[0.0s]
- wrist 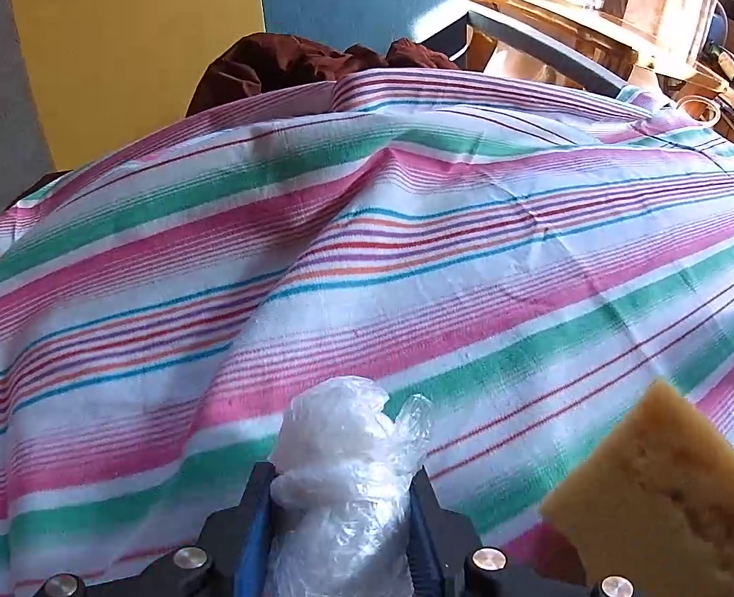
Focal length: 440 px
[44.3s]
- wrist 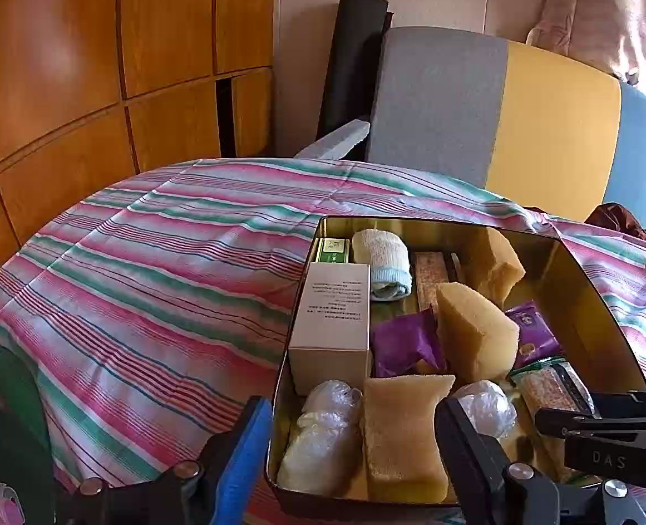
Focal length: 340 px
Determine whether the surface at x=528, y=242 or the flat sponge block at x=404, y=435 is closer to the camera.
flat sponge block at x=404, y=435
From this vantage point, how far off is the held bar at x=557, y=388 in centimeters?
18.4
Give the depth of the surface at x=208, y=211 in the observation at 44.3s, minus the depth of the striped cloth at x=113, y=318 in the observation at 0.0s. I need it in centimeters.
33.0
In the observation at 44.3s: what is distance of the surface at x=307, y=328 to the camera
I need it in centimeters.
21.8
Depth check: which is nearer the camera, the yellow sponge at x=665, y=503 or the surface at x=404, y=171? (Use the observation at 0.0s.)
yellow sponge at x=665, y=503
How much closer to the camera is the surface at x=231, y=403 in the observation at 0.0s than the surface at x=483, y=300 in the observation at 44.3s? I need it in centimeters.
10.6
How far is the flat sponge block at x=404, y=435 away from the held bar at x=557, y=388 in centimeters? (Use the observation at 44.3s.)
12.6
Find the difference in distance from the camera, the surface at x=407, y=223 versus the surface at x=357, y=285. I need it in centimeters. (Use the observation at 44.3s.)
9.1
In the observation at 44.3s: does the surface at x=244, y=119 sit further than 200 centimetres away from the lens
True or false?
false
